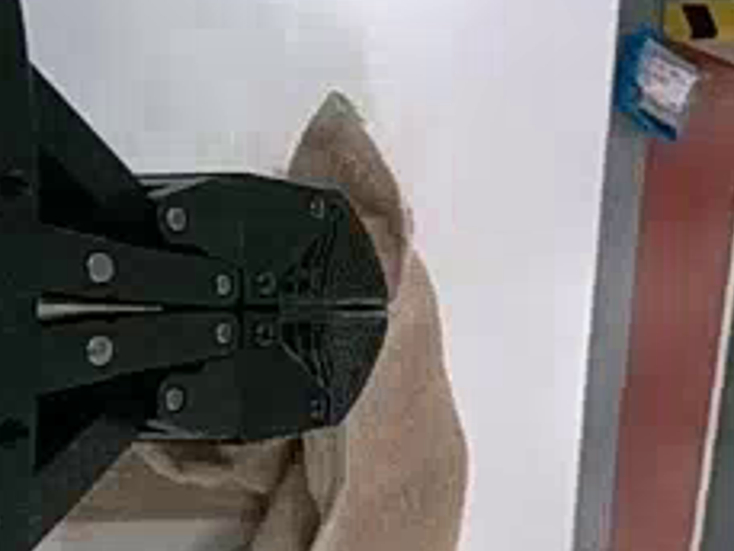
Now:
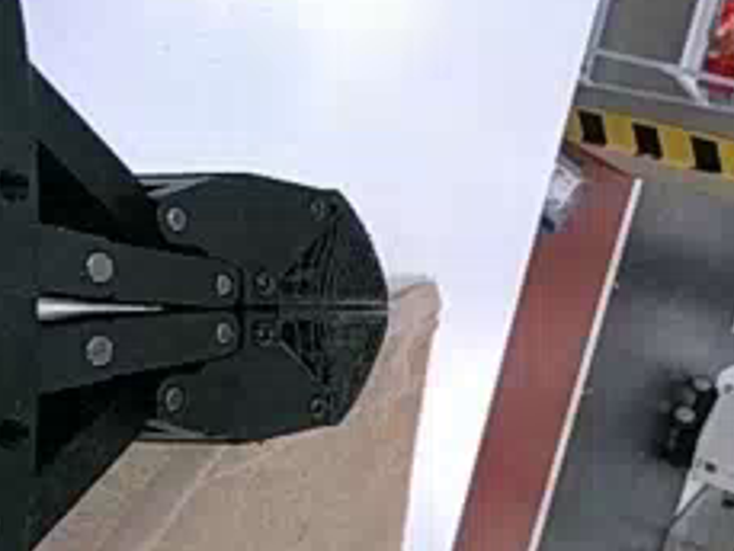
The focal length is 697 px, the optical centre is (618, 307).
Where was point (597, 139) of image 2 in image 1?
[706, 32]
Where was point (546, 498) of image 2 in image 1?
[712, 418]
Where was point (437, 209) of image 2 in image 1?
out of view
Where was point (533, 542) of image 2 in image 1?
[706, 464]
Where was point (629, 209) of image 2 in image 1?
out of view
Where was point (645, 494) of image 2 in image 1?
out of view
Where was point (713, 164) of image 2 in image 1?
out of view
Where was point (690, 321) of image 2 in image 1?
out of view
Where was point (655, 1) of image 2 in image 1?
out of view
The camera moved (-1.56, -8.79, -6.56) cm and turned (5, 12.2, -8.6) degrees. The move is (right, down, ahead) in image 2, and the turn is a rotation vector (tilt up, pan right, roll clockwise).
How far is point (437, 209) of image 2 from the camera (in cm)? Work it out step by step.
In image 1: out of view, so can't triangulate
Depth ~ 41.4 cm
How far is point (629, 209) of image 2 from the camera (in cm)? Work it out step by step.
In image 1: out of view, so can't triangulate
Depth ~ 308.9 cm
